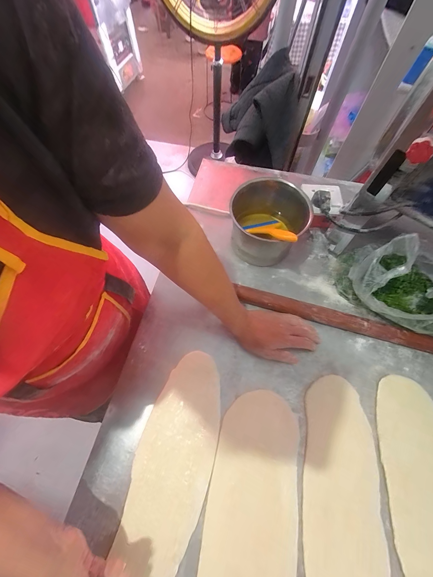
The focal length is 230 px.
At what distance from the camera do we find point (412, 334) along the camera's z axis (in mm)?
407

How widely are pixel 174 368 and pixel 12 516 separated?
9.44 inches

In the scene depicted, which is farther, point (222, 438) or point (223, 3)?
point (223, 3)

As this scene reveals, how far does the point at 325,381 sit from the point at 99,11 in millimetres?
1320

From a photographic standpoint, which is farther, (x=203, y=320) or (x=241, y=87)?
(x=241, y=87)

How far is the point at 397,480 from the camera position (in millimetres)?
347

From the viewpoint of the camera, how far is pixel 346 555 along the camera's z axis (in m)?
0.30

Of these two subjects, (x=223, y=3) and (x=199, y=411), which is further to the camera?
(x=223, y=3)

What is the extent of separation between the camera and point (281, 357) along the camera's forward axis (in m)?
0.39

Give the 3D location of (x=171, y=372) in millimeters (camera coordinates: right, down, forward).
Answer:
(-80, 147, 402)

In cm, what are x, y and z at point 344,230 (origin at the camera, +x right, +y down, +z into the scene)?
(25.6, -11.6, 45.4)

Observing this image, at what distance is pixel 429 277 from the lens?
0.46 m

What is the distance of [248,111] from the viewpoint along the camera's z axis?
2.083 ft

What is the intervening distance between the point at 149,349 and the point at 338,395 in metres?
0.34

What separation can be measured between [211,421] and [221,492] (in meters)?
0.09

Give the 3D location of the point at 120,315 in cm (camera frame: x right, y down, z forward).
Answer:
(-18.8, 5.2, 44.7)

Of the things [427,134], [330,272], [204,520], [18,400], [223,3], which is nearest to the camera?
[427,134]

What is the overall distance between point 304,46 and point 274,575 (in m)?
1.89

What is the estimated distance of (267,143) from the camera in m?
0.63

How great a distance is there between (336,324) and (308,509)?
0.935 feet

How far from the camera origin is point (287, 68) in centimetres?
62.3

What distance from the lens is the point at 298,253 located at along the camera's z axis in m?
0.52

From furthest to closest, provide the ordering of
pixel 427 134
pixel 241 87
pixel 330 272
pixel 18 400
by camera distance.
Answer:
1. pixel 241 87
2. pixel 330 272
3. pixel 18 400
4. pixel 427 134
